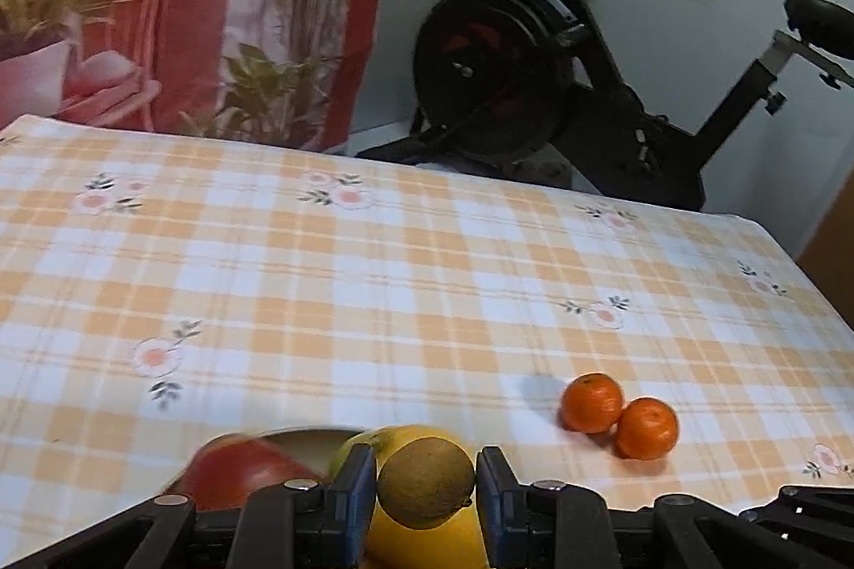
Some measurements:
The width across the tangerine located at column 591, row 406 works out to 4 cm.
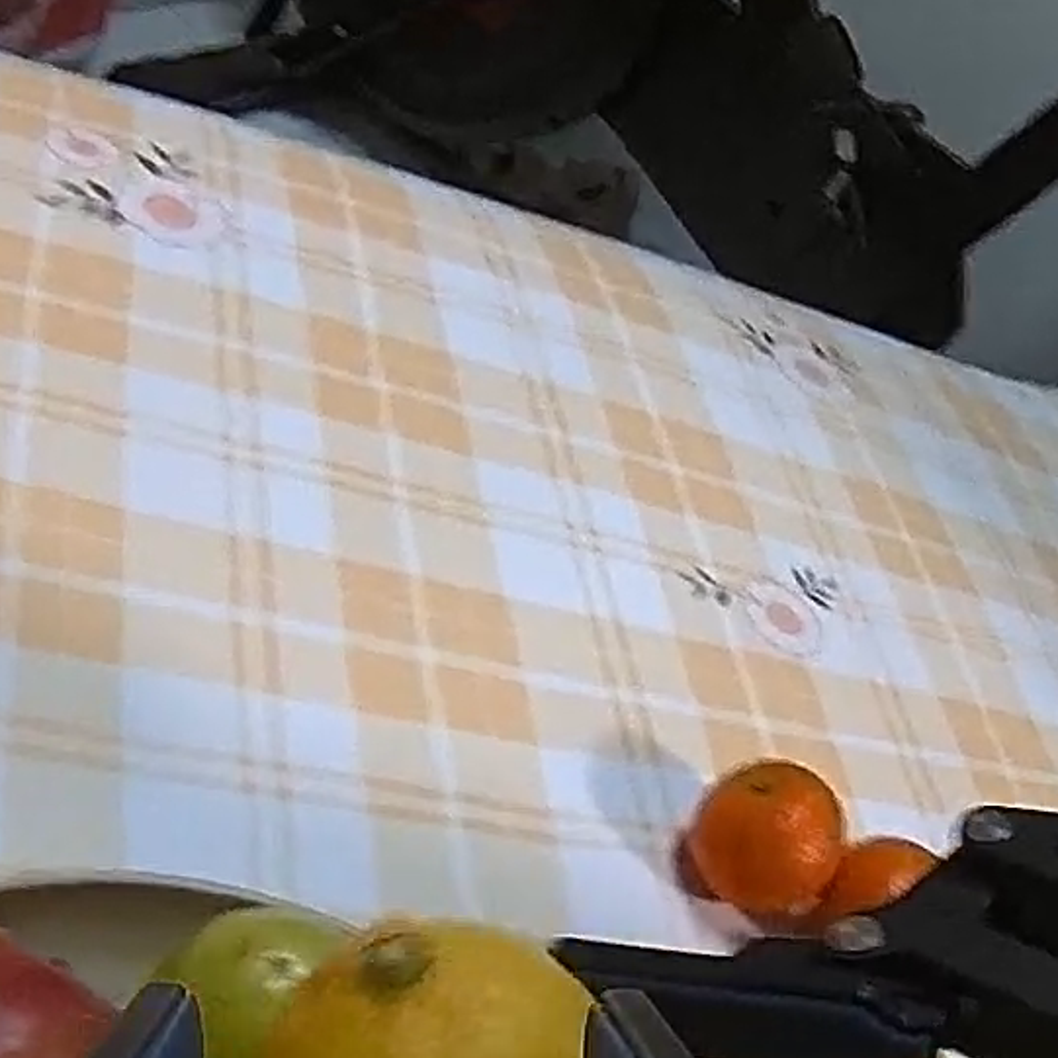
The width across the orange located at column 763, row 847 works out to 4 cm.
